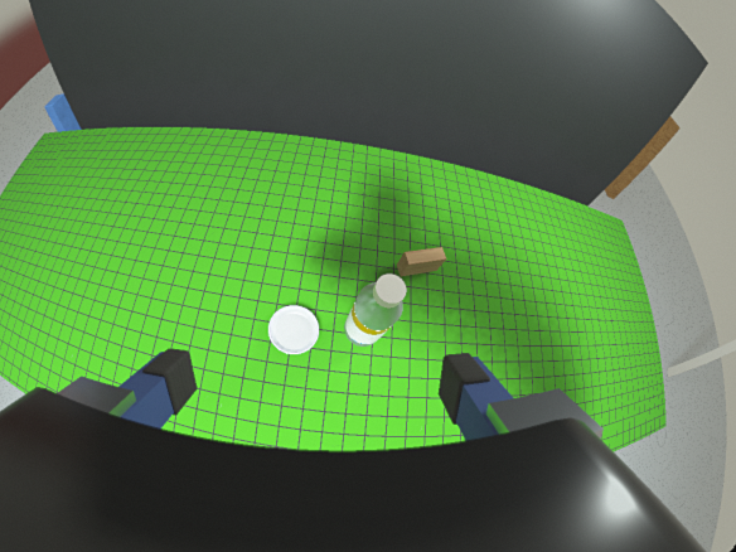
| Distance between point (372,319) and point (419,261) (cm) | 15.3 |
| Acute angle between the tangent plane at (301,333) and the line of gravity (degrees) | 90 |
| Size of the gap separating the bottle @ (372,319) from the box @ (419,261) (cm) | 7.5 |
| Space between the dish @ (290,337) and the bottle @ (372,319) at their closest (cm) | 3.5 |
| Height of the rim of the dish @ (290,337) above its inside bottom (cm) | 1.1 |
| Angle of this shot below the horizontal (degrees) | 62 |
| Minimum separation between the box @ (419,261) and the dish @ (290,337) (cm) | 14.5 |
